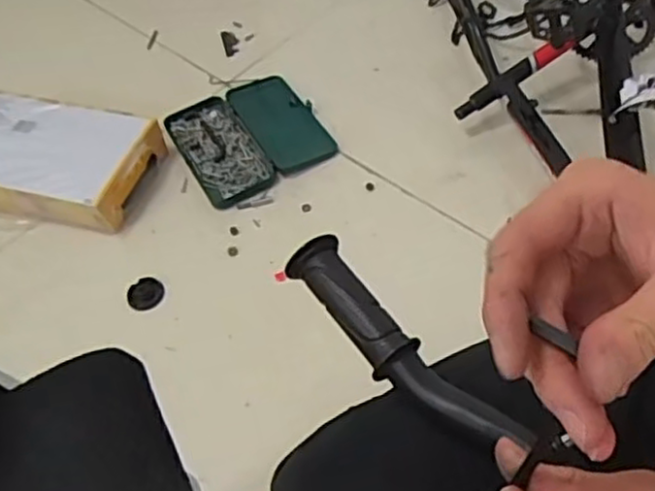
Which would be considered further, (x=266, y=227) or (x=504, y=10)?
(x=504, y=10)

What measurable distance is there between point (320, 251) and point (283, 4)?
3.962 ft

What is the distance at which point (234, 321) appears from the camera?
1056 millimetres

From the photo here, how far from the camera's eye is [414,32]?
1.393 meters

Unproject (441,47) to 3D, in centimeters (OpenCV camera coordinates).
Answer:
(22.7, -39.6, 136.3)

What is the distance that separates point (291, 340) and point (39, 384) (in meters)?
0.551

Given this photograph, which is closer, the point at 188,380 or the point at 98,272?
the point at 188,380

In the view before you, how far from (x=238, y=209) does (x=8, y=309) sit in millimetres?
373

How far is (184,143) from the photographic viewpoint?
1246mm

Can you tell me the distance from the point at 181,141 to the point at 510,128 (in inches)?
22.97

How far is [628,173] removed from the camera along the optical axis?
0.242m

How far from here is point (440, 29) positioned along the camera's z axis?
1.386m

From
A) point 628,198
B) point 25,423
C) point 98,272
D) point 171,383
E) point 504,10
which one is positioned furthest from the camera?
point 504,10

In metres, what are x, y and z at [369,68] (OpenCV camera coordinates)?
(0.083, -0.347, 1.349)

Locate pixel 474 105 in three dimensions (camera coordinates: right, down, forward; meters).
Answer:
(0.251, -0.240, 1.169)

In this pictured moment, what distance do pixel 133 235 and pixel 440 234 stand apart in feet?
1.620

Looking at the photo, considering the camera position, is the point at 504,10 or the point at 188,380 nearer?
the point at 188,380

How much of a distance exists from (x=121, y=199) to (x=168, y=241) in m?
0.100

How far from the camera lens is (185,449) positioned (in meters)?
0.925

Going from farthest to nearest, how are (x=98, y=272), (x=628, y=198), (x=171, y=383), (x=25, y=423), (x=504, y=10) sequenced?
1. (x=504, y=10)
2. (x=98, y=272)
3. (x=171, y=383)
4. (x=25, y=423)
5. (x=628, y=198)

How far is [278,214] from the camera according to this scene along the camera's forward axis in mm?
1154

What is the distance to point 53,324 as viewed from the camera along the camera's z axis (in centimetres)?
107.3

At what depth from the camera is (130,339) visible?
3.431 feet
